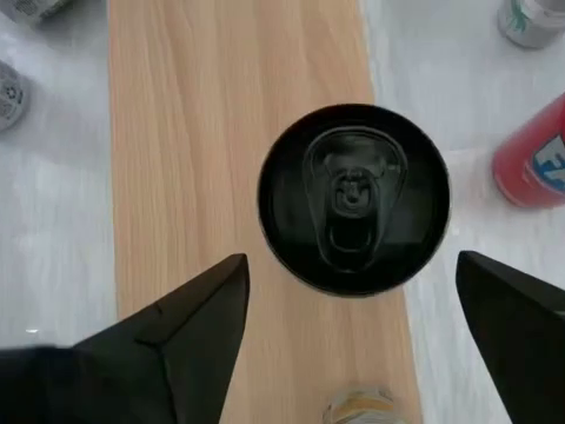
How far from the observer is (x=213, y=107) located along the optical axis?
0.936 feet

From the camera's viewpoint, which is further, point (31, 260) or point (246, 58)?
point (31, 260)

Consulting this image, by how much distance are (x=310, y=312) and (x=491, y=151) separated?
196 millimetres

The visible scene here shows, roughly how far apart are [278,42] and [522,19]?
0.19 meters

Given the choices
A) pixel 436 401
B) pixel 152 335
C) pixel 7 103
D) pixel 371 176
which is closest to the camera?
pixel 152 335

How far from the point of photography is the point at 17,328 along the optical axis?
1.085 feet

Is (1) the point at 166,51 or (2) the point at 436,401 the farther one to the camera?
(1) the point at 166,51

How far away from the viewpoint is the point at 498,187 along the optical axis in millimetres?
287

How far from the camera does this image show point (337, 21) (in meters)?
0.28

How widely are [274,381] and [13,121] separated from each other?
308 mm

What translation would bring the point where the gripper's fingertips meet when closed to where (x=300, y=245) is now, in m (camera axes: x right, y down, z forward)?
(-0.016, -0.009, 0.000)

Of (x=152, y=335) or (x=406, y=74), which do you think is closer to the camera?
(x=152, y=335)

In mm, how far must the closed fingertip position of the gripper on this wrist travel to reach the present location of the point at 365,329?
155

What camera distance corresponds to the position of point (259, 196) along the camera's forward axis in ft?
0.36

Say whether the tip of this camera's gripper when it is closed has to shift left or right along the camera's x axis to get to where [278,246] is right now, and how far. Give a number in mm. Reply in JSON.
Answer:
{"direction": "left", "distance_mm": 22}

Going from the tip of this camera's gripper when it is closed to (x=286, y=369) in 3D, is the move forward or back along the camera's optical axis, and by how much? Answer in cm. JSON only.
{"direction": "forward", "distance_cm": 14.3}

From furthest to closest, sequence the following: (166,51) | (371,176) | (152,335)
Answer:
(166,51) → (371,176) → (152,335)

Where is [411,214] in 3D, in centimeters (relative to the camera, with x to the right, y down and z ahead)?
(3.6, 0.1, 10.5)

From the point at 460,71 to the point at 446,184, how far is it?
0.846ft

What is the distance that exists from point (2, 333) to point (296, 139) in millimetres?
341

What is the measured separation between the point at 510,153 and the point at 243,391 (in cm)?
24.7

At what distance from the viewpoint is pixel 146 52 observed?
0.983 feet

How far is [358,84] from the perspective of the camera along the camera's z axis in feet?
0.90

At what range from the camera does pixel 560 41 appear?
0.989 ft

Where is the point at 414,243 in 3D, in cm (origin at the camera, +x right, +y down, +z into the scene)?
(3.7, 0.9, 10.3)

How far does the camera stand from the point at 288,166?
110mm

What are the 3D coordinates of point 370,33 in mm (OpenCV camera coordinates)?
(77, -156, 327)
